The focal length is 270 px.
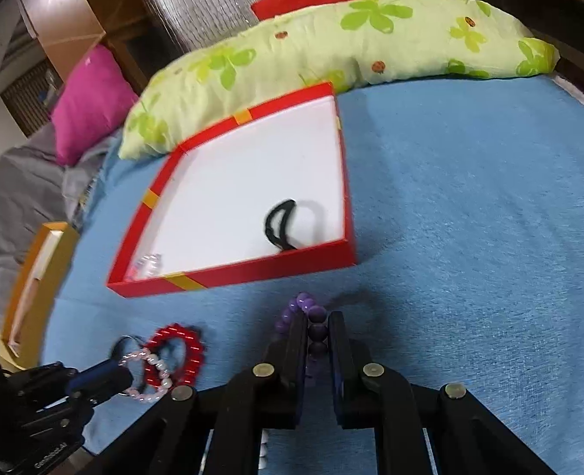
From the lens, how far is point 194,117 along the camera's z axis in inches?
15.39

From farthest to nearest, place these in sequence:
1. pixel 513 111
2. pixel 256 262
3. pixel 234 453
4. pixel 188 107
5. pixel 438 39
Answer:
pixel 188 107 > pixel 438 39 > pixel 513 111 > pixel 256 262 > pixel 234 453

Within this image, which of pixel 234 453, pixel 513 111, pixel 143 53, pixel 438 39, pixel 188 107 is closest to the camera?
pixel 234 453

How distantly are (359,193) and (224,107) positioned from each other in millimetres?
296

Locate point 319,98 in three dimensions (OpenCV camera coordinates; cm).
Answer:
(3.4, -19.0, 32.7)

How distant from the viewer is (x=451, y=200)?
0.568ft

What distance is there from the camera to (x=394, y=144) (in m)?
0.233

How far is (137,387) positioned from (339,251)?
0.217 metres

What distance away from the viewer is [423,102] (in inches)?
10.30

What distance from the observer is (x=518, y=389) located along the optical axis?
84 millimetres

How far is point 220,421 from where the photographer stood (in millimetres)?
54

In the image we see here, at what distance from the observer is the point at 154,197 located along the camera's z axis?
337 mm

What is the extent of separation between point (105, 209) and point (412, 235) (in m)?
0.609

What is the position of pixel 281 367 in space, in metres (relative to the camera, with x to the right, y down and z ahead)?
(-0.004, 0.044, 0.083)

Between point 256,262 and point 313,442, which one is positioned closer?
point 313,442

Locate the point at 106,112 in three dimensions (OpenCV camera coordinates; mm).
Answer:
(-601, -402, 629)

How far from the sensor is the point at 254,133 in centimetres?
34.3

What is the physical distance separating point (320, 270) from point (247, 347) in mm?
73

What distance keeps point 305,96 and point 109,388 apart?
384 millimetres

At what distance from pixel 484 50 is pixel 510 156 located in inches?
8.02

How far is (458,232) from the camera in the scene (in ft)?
0.510

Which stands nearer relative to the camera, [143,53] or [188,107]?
[188,107]

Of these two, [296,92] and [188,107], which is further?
[188,107]
